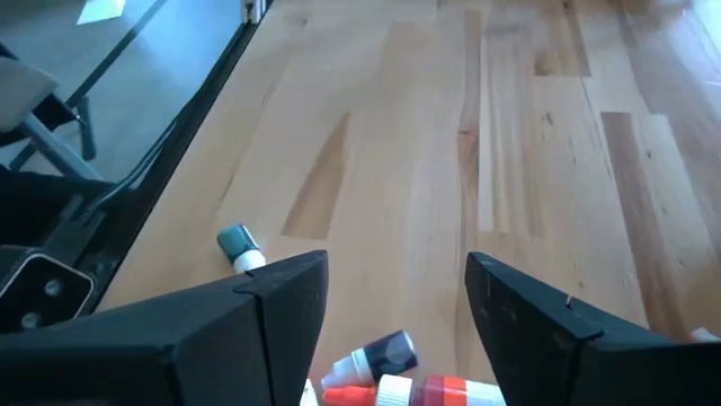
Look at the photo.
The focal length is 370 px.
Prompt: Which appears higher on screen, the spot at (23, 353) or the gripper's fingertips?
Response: The gripper's fingertips.

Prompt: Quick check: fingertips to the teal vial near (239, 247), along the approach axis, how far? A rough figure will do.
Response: About 10 cm.

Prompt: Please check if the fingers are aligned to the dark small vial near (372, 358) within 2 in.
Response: No.

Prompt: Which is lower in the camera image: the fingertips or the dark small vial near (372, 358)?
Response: The dark small vial near (372, 358).

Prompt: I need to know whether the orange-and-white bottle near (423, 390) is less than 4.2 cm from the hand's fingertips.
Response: No.

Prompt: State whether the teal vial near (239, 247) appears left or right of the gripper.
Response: Left.

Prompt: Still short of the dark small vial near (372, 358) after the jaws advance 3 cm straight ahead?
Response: Yes.

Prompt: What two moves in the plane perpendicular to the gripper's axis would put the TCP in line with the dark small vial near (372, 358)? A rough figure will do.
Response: Left: 1 cm / down: 8 cm.

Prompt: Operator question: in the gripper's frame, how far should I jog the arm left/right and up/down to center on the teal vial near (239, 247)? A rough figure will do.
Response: Left: 9 cm / down: 5 cm.

